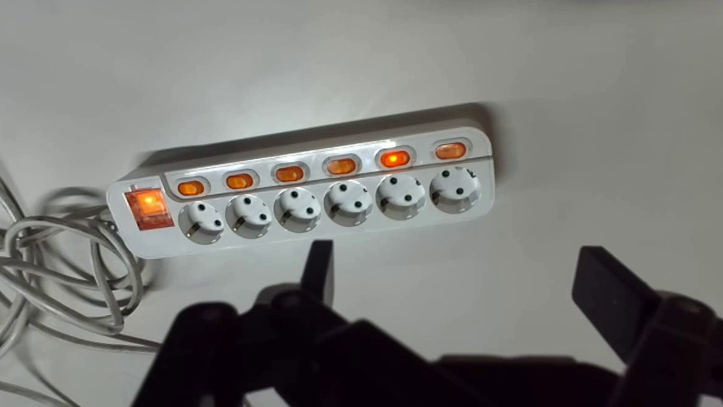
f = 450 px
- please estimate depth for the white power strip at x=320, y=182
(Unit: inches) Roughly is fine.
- approx. 14 inches
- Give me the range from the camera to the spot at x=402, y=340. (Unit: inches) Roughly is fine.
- approx. 18 inches
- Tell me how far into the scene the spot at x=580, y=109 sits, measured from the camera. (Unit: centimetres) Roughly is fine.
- approx. 35 centimetres
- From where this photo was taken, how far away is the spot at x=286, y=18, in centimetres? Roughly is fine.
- approx. 34 centimetres
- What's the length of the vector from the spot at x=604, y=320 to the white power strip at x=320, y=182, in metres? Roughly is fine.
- approx. 0.25 metres
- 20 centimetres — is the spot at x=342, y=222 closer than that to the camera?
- no
